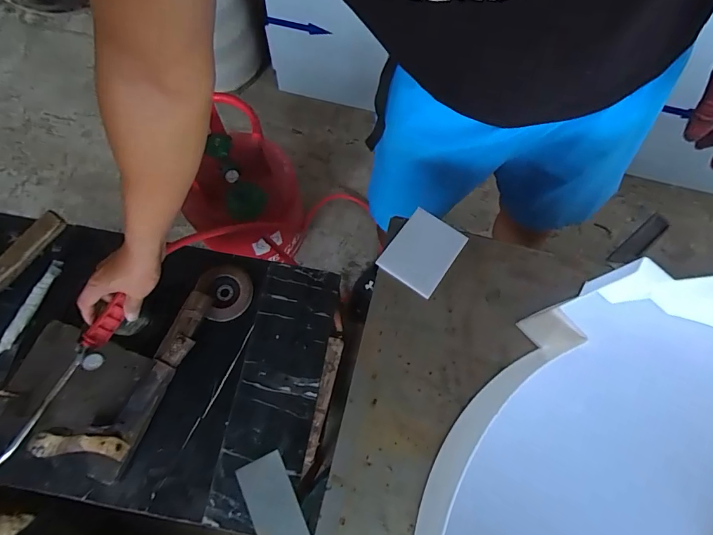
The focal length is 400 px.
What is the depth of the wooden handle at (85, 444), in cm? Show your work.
Edge pixels: (28, 443), (129, 448)
Physical size: about 13.6 cm
Size in pixels = sqrt((129 - 28)^2 + (448 - 443)^2) = 101 px
Distance = focal length * physical size / size in pixels = 400 * 13.6 / 101 = 53.9 cm
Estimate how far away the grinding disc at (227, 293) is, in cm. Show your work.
Edge pixels: (193, 291), (253, 291)
Physical size: about 10.2 cm
Size in pixels = 253 - 193 = 60 px
Distance = focal length * physical size / size in pixels = 400 * 10.2 / 60 = 68.0 cm
